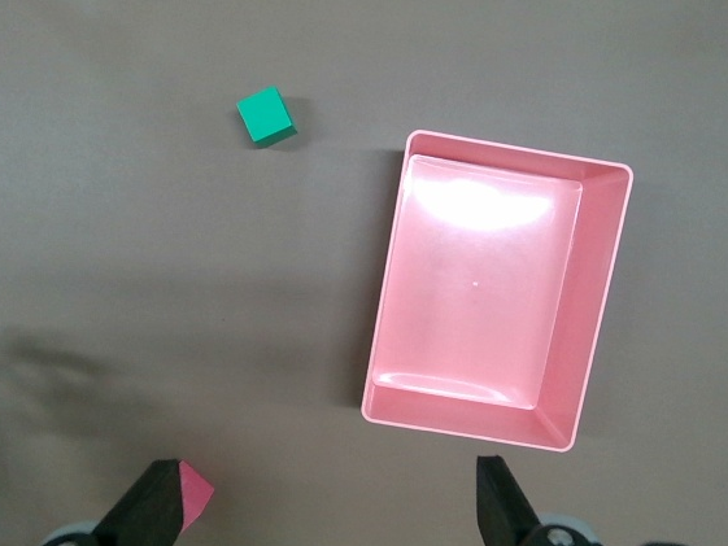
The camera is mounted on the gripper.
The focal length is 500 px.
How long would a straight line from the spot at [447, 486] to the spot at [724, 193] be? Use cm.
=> 51.6
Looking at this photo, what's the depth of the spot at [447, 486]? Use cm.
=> 67.3
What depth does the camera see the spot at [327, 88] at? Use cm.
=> 61.6
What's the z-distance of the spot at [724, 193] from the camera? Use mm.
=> 620
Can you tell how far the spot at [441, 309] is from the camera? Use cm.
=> 64.5
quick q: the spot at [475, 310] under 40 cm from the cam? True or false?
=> false
